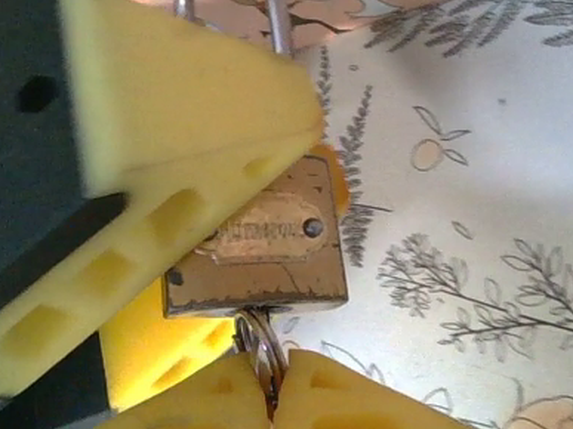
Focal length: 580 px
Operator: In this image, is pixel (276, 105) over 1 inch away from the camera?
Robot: Yes.
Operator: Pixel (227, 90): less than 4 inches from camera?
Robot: Yes.
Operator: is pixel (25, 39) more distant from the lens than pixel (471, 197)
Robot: No.
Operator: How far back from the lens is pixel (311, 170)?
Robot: ~3.7 inches.
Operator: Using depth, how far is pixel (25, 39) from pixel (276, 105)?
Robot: ~1.3 inches.
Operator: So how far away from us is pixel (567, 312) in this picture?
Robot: ~4.2 inches.
